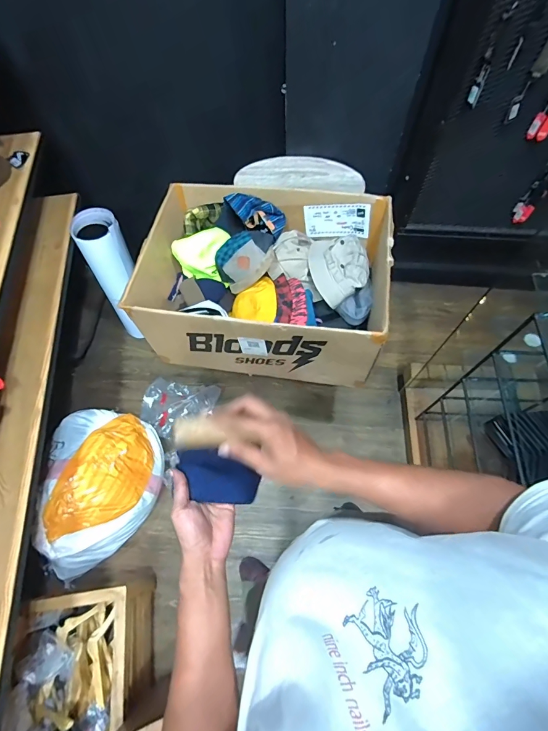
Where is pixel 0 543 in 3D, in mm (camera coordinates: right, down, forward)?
(-645, 418, 834)

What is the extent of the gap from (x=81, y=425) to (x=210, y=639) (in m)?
1.064

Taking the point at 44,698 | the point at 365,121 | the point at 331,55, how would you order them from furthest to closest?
1. the point at 44,698
2. the point at 365,121
3. the point at 331,55

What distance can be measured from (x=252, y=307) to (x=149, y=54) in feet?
2.536

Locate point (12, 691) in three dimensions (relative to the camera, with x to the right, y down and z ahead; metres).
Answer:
(-0.761, 0.948, 1.030)

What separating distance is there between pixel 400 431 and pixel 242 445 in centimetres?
127.1

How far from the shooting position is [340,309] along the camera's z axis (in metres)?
1.123

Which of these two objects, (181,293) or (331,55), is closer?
(331,55)

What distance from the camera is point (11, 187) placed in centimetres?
102.4

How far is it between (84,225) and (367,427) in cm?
136.7

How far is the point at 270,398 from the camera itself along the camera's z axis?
63.57 inches

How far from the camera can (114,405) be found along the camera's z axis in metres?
1.587

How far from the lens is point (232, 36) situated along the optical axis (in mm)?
939

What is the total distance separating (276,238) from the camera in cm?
112.5

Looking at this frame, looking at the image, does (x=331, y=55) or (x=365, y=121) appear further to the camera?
(x=365, y=121)

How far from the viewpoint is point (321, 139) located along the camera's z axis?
1042 mm

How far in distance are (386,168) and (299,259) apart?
39.6 centimetres

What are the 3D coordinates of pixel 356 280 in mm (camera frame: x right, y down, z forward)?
(251, -259, 1080)

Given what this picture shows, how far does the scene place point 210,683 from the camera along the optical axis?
15.47 inches

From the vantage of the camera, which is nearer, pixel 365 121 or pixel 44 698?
pixel 365 121

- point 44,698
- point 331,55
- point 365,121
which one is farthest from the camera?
point 44,698

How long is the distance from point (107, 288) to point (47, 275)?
0.264 metres

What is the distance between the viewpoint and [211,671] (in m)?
0.400
